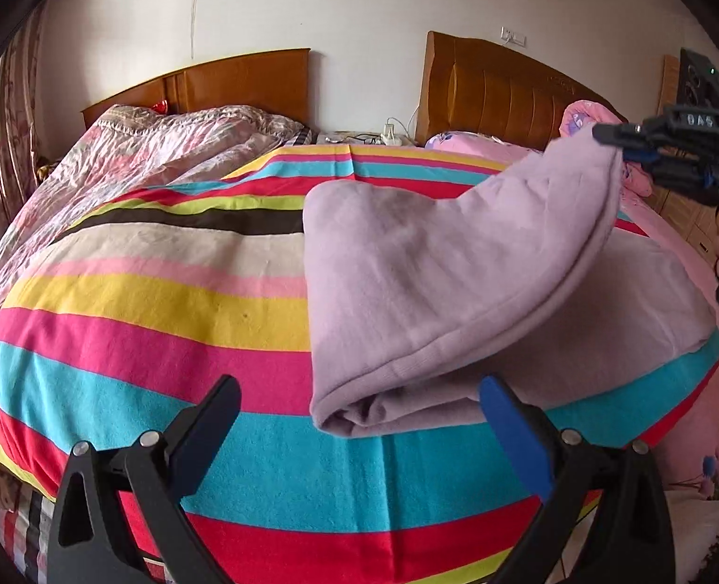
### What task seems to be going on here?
A robot seems to be folding or unfolding a piece of lilac fabric.

### Camera distance of the lilac pants located at (438, 288) in inches?
5.6 inches

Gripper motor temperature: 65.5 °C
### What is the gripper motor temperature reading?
65.5 °C

### Measure how far the striped sheet located at (316, 480) and the bed located at (142, 316) are from each other. Measure in inches.
6.2 inches

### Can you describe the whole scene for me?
This is a bedroom with brown wooden headboards against a pale wall and patterned bedding around. In front is a surface covered with a brightly striped cloth, and a soft lilac piece of fabric lies on it. Dark gripper jaws show at the bottom, and another dark gripper on the right is holding up part of the fabric.

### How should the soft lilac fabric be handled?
Grip it by an edge or corner and move it slowly so that it doesn't bunch up or slip.

### Check whether the distance from the camera to the striped sheet located at (316, 480) exceeds 2 inches. Reply YES or NO.
YES

